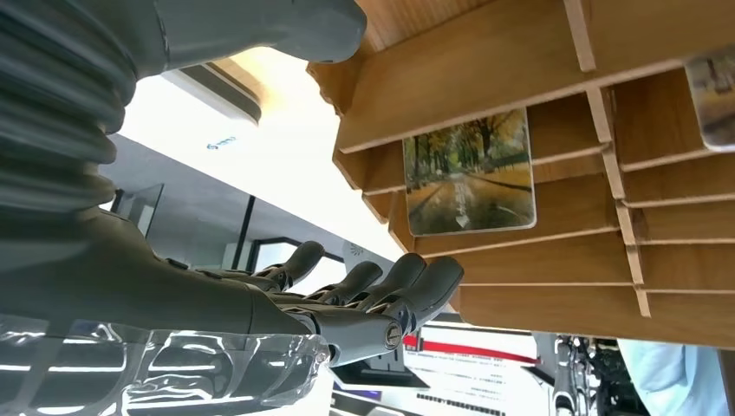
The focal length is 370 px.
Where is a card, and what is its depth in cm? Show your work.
Position in the image: (468, 172)
Edge pixels: (405, 179), (530, 168)
Span in pixels = √((530 - 405)² + (179 - 168)²) = 125 px
Real span ≈ 4.9 cm
Depth = focal length · real span / span in pixels = 370 · 4.9 / 125 = 14.5 cm
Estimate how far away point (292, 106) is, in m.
0.277
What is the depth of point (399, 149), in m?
0.171
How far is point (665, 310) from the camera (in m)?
0.168
